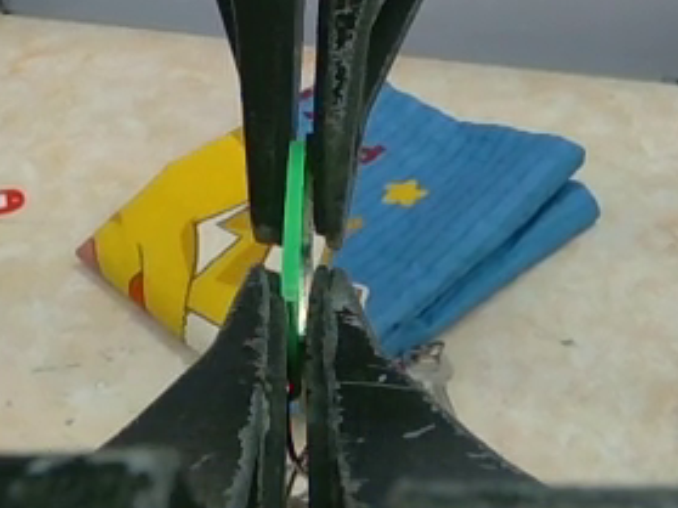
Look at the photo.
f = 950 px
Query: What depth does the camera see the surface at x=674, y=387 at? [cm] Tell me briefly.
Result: Approximately 46.3 centimeters.
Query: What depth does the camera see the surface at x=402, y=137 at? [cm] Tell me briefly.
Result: Approximately 59.5 centimeters.
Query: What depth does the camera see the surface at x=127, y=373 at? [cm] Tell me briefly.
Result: Approximately 48.3 centimeters.
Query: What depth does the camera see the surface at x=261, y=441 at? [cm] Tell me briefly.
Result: Approximately 8.6 centimeters.
